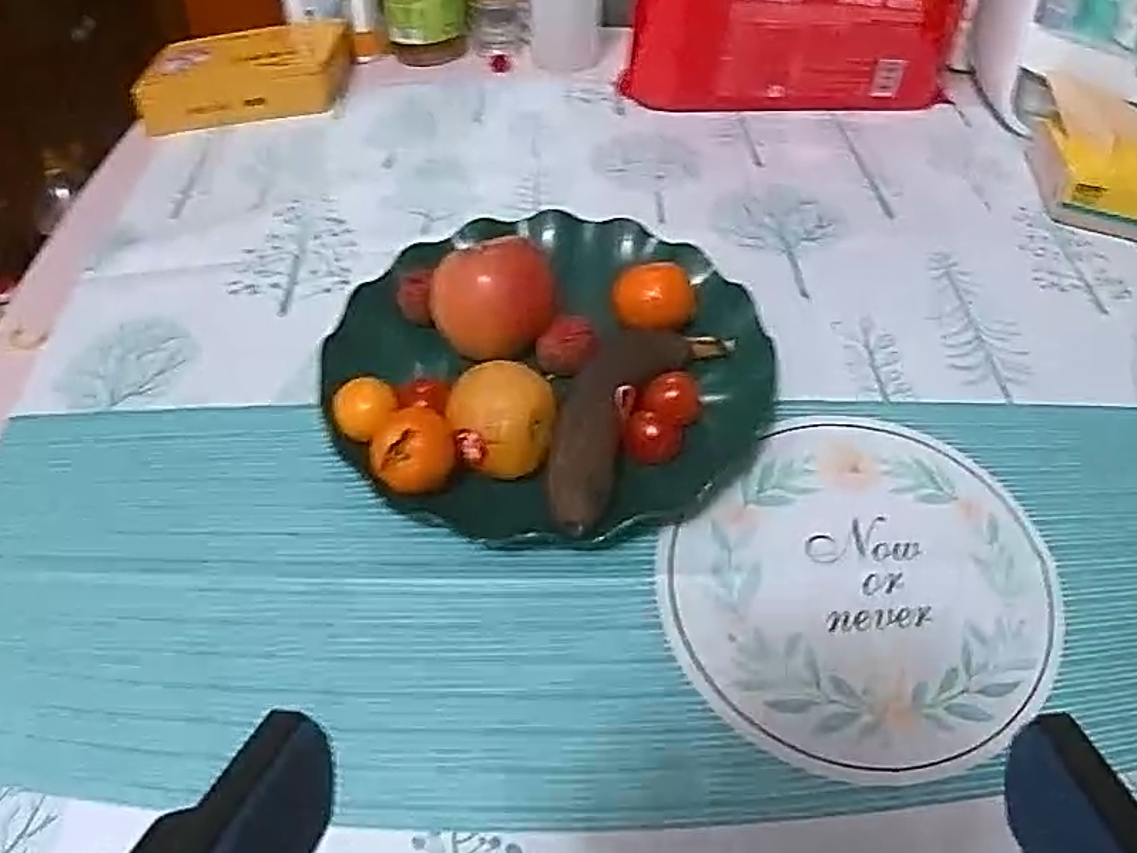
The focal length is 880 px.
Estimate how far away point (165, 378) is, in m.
0.46
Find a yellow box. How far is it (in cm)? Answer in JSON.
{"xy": [245, 77], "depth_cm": 61.5}
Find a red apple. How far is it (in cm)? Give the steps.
Position in the image: (495, 295)
Edge pixels: (430, 317), (555, 286)
Apparent size = √((555 − 430)² + (317 − 286)²) = 129 px
Actual size ≈ 6.8 cm
Depth = focal length × actual size / apparent size = 880 × 6.8 / 129 = 46.4 cm
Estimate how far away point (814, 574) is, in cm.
41.1
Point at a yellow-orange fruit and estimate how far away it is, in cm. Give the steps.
Position in the image: (505, 416)
Edge pixels: (501, 360), (501, 479)
Apparent size = 479 − 360 = 119 px
Actual size ≈ 5.5 cm
Depth = focal length × actual size / apparent size = 880 × 5.5 / 119 = 40.7 cm
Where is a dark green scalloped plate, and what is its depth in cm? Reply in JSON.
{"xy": [737, 388], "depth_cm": 46.1}
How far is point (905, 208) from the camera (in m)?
0.61
